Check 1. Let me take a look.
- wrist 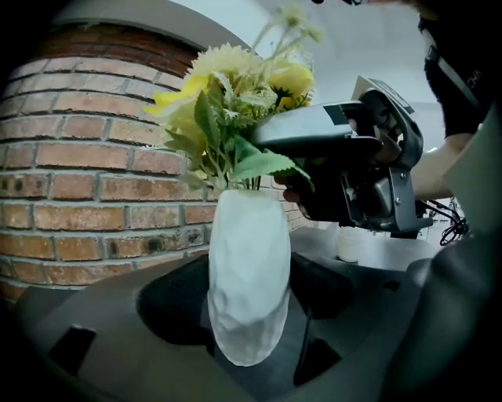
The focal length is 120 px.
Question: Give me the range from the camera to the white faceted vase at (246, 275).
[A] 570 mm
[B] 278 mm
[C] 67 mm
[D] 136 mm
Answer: C

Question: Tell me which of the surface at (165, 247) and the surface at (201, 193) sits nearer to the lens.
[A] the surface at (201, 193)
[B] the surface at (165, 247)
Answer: B

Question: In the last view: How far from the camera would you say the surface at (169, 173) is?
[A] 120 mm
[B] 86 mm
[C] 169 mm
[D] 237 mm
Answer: D

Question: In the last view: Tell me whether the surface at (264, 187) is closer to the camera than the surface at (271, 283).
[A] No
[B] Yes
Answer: A

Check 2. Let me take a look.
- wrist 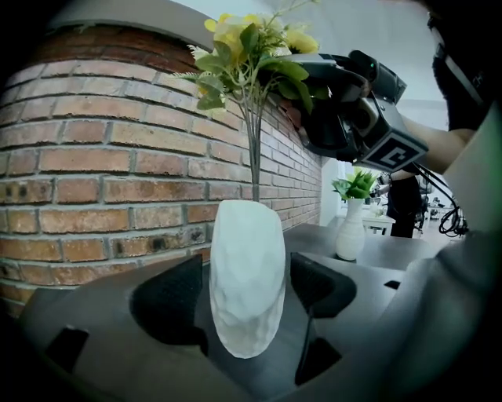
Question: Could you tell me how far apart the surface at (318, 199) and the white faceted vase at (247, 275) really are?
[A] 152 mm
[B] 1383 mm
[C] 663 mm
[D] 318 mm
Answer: B

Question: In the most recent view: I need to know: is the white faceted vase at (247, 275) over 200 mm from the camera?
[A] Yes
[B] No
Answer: B

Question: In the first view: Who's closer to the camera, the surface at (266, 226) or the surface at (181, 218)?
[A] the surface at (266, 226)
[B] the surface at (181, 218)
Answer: A

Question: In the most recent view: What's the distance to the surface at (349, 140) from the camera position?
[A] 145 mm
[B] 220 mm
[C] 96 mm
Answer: C

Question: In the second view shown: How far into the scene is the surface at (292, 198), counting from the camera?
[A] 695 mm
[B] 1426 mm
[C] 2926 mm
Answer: A

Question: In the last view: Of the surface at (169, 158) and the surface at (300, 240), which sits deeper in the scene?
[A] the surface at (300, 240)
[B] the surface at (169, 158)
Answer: A

